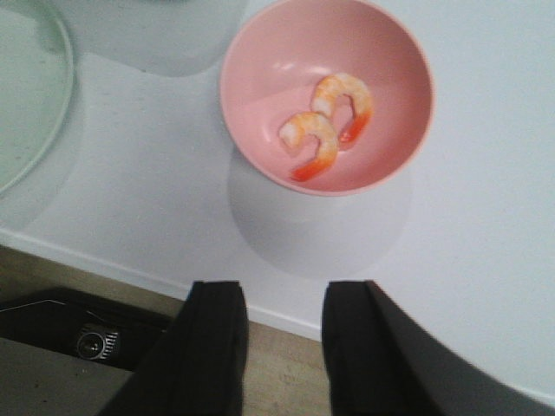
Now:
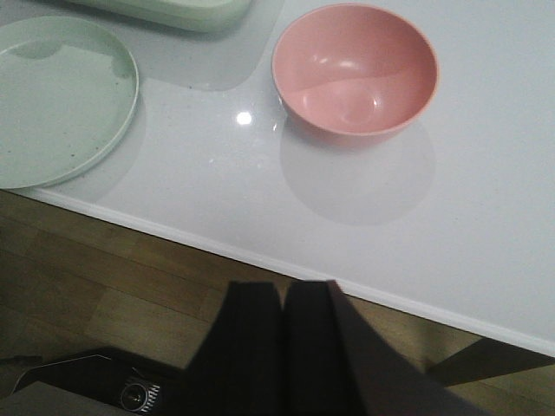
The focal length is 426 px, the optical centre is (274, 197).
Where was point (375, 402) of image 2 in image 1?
on the gripper
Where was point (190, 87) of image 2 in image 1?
[143, 71]
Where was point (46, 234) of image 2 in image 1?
out of view
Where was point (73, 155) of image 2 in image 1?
out of view
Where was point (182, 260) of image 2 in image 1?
hidden
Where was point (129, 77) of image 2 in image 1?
[60, 53]
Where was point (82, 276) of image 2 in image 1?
hidden
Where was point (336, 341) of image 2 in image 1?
on the gripper
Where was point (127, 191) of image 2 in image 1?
[63, 215]
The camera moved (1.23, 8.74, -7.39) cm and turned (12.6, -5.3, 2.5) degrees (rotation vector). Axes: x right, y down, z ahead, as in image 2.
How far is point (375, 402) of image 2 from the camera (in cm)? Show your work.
Same point in image 1: it moves with the camera, so can't triangulate
Depth ≈ 6.4 cm
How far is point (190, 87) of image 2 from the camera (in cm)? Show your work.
Same point in image 1: (143, 71)
Lens distortion: small
Without the rotation = (143, 71) rotated by (-12.6, 5.3, -2.5) degrees = (186, 174)
Shift in y = 174 - 87 = 87 px
Pixels from centre = 174 - 197 = -23 px
Depth = (focal length × move down - pixels from centre × move ahead) / shift = (426 × 8.74 - (-23) × (-7.39)) / 87 = (3723.24 - 169.97) / 87 = 3553.27 / 87 = 40.8 cm
